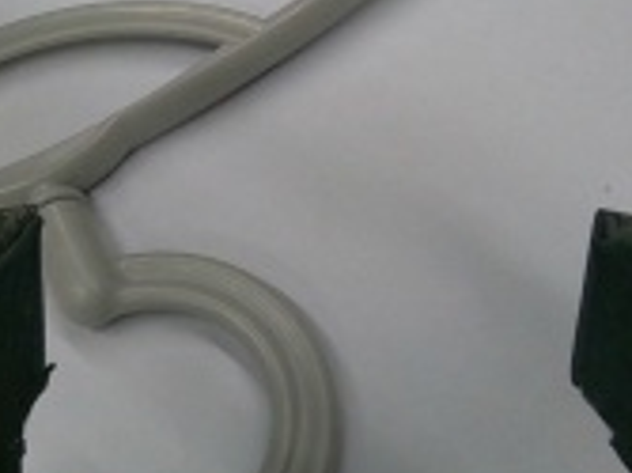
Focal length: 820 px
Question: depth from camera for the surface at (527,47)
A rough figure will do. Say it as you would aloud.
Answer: one hundred ninety-three millimetres

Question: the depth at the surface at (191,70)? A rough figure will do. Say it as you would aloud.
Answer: one hundred eighty-six millimetres

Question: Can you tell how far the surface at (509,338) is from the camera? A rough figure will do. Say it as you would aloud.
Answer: one hundred fifty-eight millimetres

